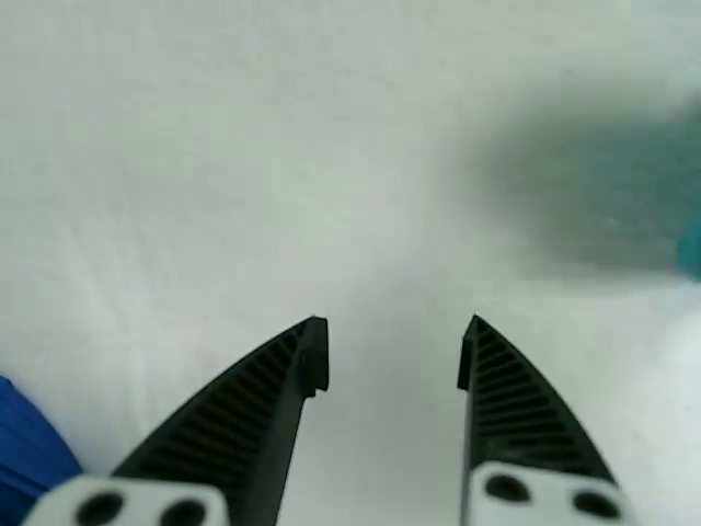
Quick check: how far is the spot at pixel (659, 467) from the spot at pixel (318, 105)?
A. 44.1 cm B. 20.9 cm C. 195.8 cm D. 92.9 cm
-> B
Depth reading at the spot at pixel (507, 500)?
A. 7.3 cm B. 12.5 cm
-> A
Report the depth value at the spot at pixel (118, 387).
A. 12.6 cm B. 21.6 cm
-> B
